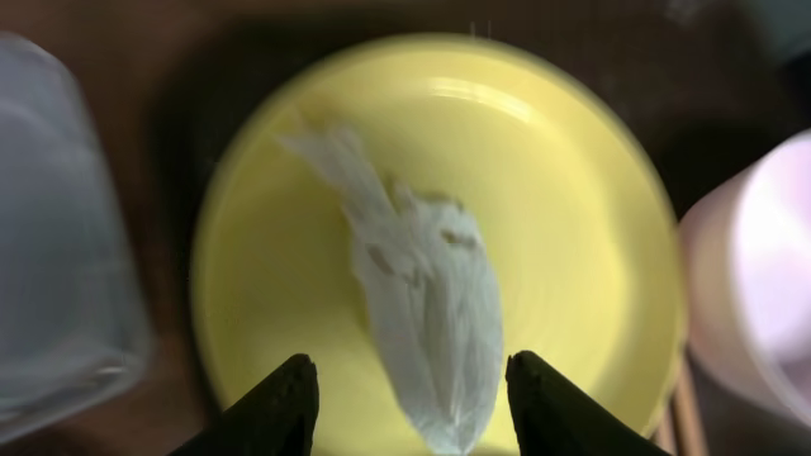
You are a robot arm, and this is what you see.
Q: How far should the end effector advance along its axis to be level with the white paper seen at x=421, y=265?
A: ~55 mm.
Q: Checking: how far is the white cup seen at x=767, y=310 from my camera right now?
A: ~187 mm.
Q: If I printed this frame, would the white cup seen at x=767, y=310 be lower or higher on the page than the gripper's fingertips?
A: Higher.
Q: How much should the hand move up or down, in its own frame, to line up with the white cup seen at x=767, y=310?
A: Down: 44 mm.
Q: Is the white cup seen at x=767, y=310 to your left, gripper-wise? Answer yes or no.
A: No.
